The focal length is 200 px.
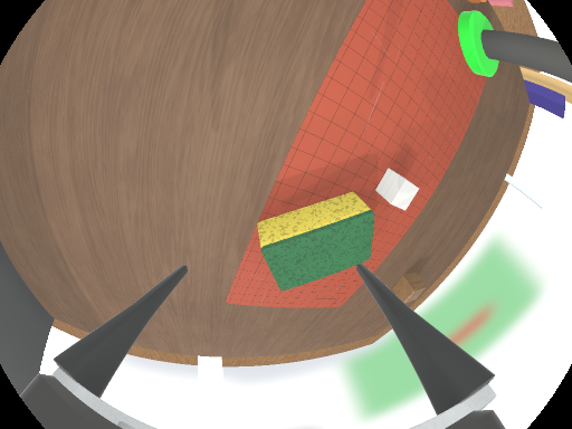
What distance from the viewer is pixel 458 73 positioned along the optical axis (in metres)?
0.126

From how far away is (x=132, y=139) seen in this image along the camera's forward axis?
115 millimetres

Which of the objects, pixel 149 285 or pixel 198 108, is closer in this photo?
pixel 198 108

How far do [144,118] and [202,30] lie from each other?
0.076 meters

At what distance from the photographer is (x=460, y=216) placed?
27.7 cm

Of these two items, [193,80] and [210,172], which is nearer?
[193,80]

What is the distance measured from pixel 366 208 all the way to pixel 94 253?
302 mm

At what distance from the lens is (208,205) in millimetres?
164

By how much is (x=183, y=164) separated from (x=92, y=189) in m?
0.102

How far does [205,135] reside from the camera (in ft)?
0.430

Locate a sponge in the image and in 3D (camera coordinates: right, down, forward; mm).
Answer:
(317,240), at (26, 21, 159)

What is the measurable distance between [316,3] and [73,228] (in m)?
0.315

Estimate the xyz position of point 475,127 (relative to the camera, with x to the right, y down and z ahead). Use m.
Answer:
(0.267, -0.122, 0.173)

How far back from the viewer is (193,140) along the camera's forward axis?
5.14 inches

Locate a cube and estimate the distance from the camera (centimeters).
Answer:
(397, 189), 16.7 centimeters

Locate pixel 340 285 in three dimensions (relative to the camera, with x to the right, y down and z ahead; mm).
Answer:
(82, 107, 284)

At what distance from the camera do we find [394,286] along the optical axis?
13.53 inches

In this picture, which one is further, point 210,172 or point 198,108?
point 210,172

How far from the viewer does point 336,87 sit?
129 millimetres
